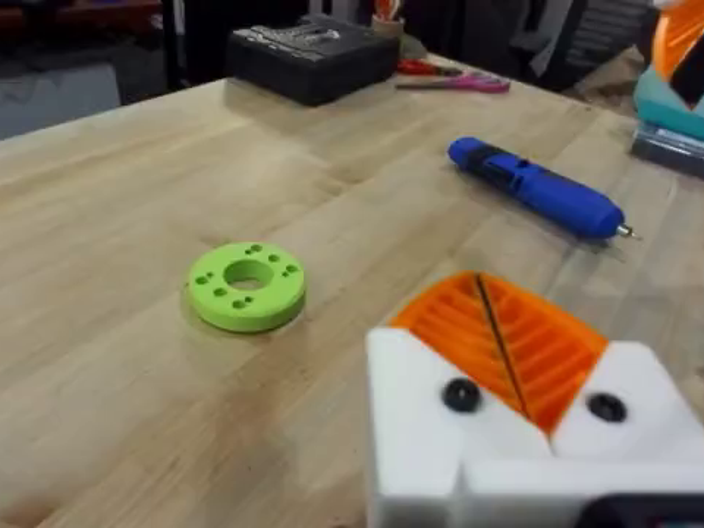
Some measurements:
farther from camera (pixel [616, 311] vs the blue screwdriver at pixel [534, 187])	blue screwdriver at pixel [534, 187]
true distance the blue screwdriver at pixel [534, 187] to pixel [320, 346] (millimeters)	304
pixel [651, 131] vs pixel [700, 21] nearer	pixel [700, 21]
true distance the black box at pixel [310, 60] to pixel [700, 21] (millimeters)	545
depth of the black box at pixel [310, 60] (millimeters)	702
